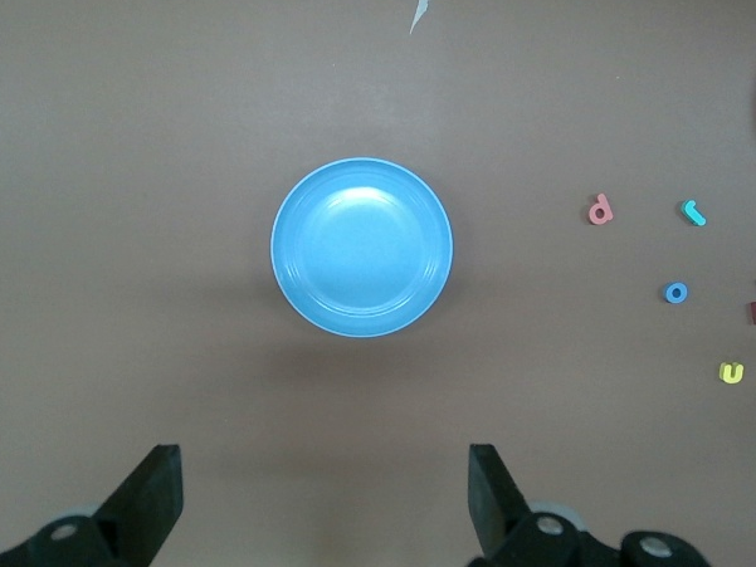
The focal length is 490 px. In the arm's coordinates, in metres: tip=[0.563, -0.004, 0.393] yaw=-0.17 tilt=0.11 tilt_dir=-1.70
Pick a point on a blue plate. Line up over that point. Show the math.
Blue plate: at (362, 247)
Spot straight below the gripper: (346, 255)
Offset right in the image ≈ 0.018 m
Offset up in the image ≈ 0.008 m
Image right, in the arm's axes = (cos(yaw), sin(yaw)) = (cos(-0.17), sin(-0.17)) = (0.986, -0.169)
Image up, in the arm's axes = (-sin(yaw), cos(yaw)) = (0.169, 0.986)
Move = offset right × image right + offset up × image up = 0.018 × (0.986, -0.169) + 0.008 × (0.169, 0.986) = (0.019, 0.005) m
Target = tip + move = (0.563, -0.004) + (0.019, 0.005) = (0.582, 0.001) m
Length of the move = √(0.019² + 0.005²) = 0.01965 m
Lined up before the move (within 0.02 m)? 0.01965 < 0.02, so yes
